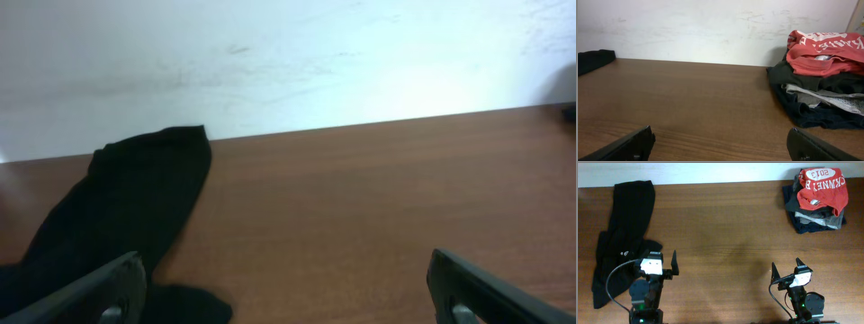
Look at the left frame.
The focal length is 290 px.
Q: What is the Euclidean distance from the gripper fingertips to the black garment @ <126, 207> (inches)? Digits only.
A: 16.1
